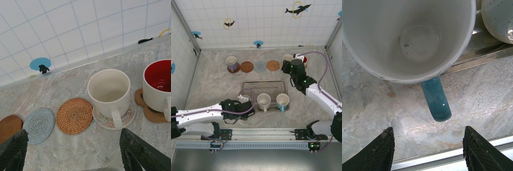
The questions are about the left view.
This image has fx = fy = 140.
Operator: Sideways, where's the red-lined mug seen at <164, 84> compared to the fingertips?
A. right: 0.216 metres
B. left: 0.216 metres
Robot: A.
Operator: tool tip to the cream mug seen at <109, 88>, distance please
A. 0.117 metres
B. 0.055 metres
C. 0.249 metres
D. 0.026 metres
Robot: C.
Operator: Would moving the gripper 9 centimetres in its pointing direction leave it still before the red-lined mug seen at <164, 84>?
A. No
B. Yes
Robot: B.
